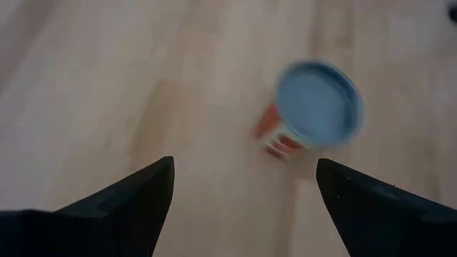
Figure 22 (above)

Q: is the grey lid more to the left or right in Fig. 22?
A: right
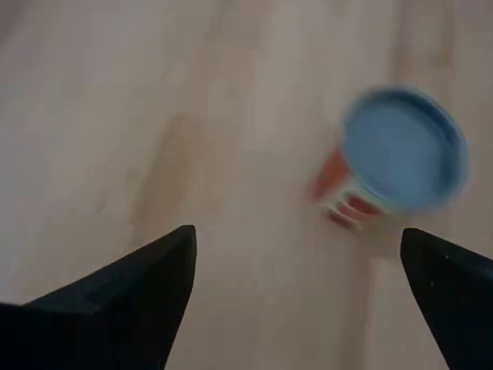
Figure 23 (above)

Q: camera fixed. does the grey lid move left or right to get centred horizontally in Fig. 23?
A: left
